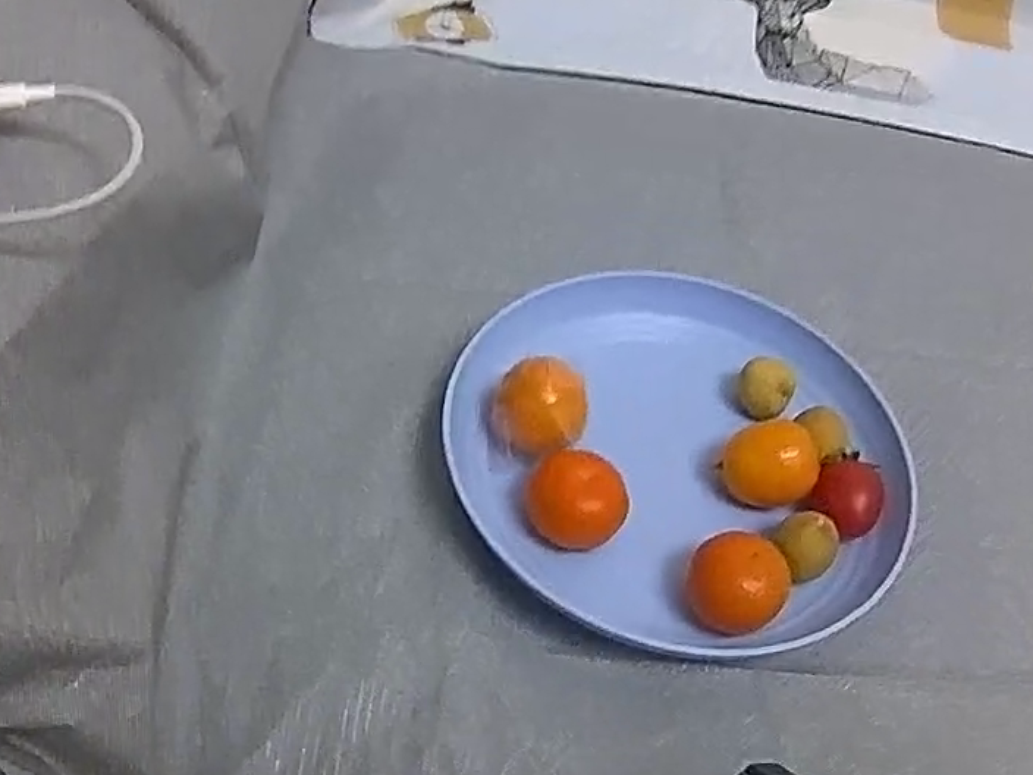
(1) In terms of real-world dimensions, which object is larger, the orange at [575, 504] or the light blue plate at [658, 345]?
1) the light blue plate
2) the orange
Solution: 1) the light blue plate
(2) Take the orange at [575, 504] as the reference point: in the frame, is the light blue plate at [658, 345] up or down from it?
1) down
2) up
Solution: 2) up
(3) The orange at [575, 504] is fixed in place; which horizontal direction should the yellow-green fruit at [804, 537] be shifted to reach it?
1) left
2) right
Solution: 1) left
(4) Pick up or down. In the frame, which way is the light blue plate at [658, 345] from the yellow-green fruit at [804, 537]?
1) down
2) up
Solution: 2) up
